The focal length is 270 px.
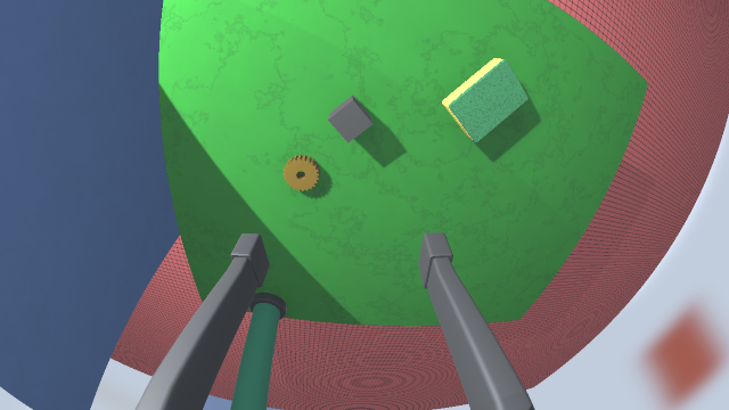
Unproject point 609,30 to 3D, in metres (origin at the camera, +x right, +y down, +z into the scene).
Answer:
(1.323, -0.942, 0.799)

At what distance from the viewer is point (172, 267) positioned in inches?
58.65

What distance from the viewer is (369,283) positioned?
554mm

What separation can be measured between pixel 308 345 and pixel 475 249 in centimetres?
198.0

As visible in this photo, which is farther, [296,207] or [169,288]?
[169,288]

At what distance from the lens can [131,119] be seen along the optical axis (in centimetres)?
44.2

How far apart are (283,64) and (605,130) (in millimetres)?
610

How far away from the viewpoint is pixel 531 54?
1.044 ft

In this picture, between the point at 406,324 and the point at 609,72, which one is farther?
the point at 406,324

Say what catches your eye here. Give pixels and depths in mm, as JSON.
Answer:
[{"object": "gear", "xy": [299, 178], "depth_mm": 401}, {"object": "sponge", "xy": [485, 99], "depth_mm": 329}, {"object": "block", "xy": [350, 119], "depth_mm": 331}]

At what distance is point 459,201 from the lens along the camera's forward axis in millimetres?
456

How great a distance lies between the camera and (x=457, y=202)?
45.7 cm

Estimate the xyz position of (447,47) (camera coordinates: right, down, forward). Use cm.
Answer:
(11.4, -21.8, 31.9)

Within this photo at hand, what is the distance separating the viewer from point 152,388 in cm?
4.6

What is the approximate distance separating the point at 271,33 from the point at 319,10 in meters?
0.07

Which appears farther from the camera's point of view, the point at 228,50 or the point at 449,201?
the point at 449,201

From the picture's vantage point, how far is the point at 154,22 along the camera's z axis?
40.3cm

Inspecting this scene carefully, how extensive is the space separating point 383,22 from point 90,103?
1.796ft
